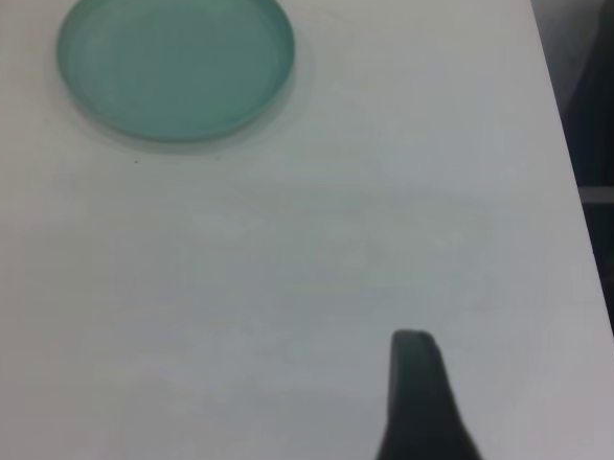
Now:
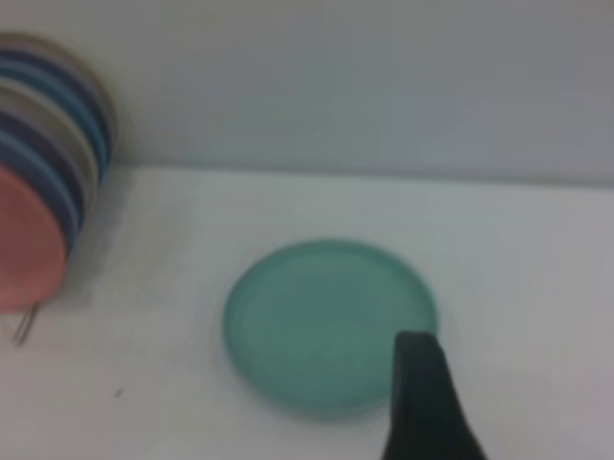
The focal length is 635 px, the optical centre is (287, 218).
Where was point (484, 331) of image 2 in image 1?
[340, 62]
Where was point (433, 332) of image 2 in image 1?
[290, 65]
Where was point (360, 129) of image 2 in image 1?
out of view
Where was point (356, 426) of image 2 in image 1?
[209, 152]
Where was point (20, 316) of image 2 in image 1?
out of view
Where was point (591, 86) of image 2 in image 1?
out of view
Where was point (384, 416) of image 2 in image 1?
[237, 142]
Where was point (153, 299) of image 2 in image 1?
out of view
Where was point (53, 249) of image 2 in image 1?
out of view
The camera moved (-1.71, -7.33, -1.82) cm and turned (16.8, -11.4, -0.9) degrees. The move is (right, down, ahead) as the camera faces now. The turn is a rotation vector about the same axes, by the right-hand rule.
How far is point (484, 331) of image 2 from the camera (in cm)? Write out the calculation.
Same point in image 1: (340, 62)
Lens distortion: small
Corrected for the turn = (340, 62) rotated by (-16.8, 11.4, 0.9) degrees = (470, 252)
Parallax in y = 252 - 331 = -79 px
Pixels from centre = 252 - 218 = 34 px
Depth = (focal length * move down - pixels from centre * move ahead) / parallax = (635 * (-7.33) - 34 * (-1.82)) / (-79) = (-4654.55 - (-61.88)) / (-79) = -4592.67 / (-79) = 58.1 cm
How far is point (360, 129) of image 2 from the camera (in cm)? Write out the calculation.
Same point in image 1: out of view, so can't triangulate
Depth by eye ~ 70.8 cm
